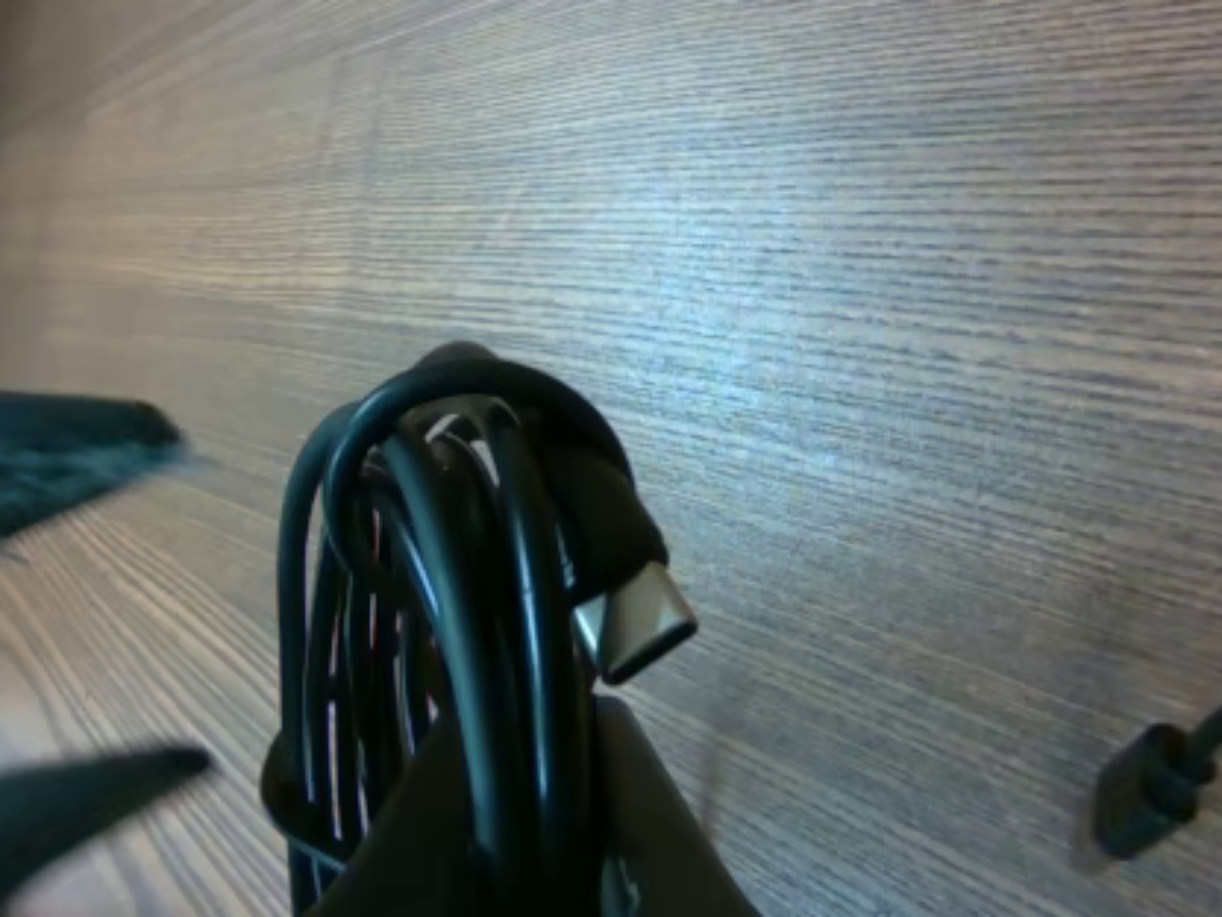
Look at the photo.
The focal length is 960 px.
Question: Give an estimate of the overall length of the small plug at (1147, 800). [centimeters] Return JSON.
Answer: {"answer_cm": 2.0}

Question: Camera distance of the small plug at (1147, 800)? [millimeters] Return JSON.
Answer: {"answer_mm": 151}

